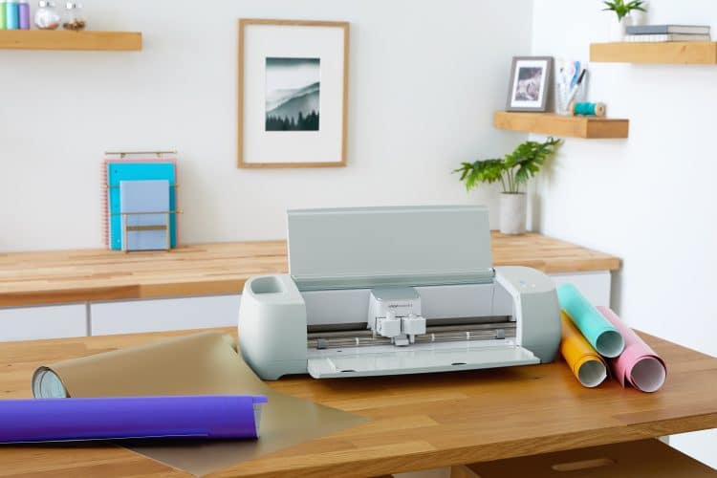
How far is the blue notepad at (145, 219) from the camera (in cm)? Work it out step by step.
Endpoints: (145, 180), (145, 250)
Real size ≈ 27.1 cm
Size in the image = 250 − 180 = 70 px
Focal length ≈ 940 px
Distance = focal length × real size / size in the image = 940 × 27.1 / 70 = 363.9 cm
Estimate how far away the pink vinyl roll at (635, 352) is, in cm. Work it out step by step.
Endpoints: (596, 306), (666, 376)
Real size ≈ 19.7 cm
Size in the image = √((666 − 596)² + (376 − 306)²) = 99 px
Distance = focal length × real size / size in the image = 940 × 19.7 / 99 = 187.1 cm
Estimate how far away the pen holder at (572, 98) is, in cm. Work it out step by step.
Endpoints: (584, 77), (568, 115)
Real size ≈ 16.9 cm
Size in the image = √((584 − 568)² + (115 − 77)²) = 41 px
Distance = focal length × real size / size in the image = 940 × 16.9 / 41 = 387.5 cm
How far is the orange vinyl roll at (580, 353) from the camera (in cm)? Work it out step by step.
Endpoints: (561, 318), (607, 375)
Real size ≈ 15.0 cm
Size in the image = √((607 − 561)² + (375 − 318)²) = 73 px
Distance = focal length × real size / size in the image = 940 × 15.0 / 73 = 193.2 cm
